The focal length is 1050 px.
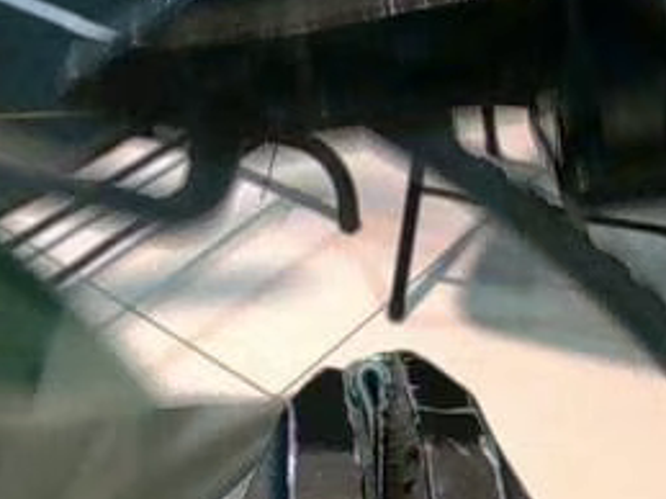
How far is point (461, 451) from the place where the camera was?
80 mm

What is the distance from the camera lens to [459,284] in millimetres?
1123

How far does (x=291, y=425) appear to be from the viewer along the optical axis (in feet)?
0.297

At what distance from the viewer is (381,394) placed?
89 millimetres

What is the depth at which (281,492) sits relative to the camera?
8.0 cm
